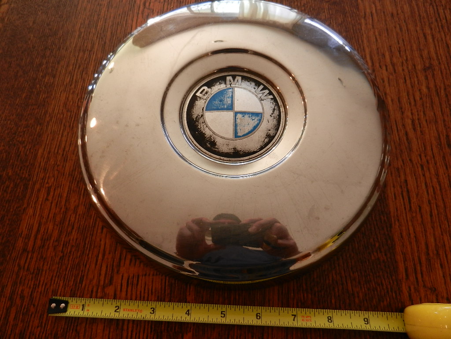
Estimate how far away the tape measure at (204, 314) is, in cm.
23.4
